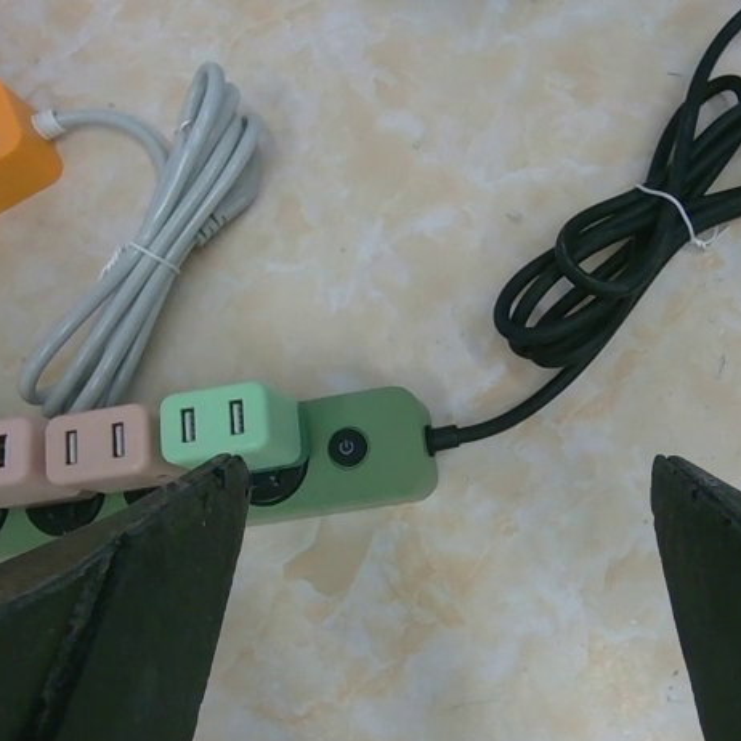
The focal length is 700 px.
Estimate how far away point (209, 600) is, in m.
0.127
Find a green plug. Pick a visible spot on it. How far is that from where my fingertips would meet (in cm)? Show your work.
Where the fingertips would meet: pixel (447, 475), depth ≈ 14.9 cm
Green plug: pixel (234, 417), depth ≈ 24.0 cm
Ahead = object depth - fingertip depth = 24.0 - 14.9 = 9.1 cm
Right of the fingertips ≈ -7.4 cm
Down from the fingertips ≈ -0.8 cm
Straight-line distance = sqrt(ahead^2 + right^2 + down^2) = sqrt(9.1^2 + (-7.4)^2 + (-0.8)^2) = 11.8 cm
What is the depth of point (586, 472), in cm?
29.5
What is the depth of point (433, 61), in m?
0.350
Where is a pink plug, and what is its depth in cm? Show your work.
Location: (103, 456)
Edge pixels: (46, 460), (159, 442)
Size in pixels = sqrt((159 - 46)^2 + (460 - 442)^2) = 114 px
True size ≈ 4.2 cm
Depth = focal length * true size / size in pixels = 700 * 4.2 / 114 = 25.8 cm
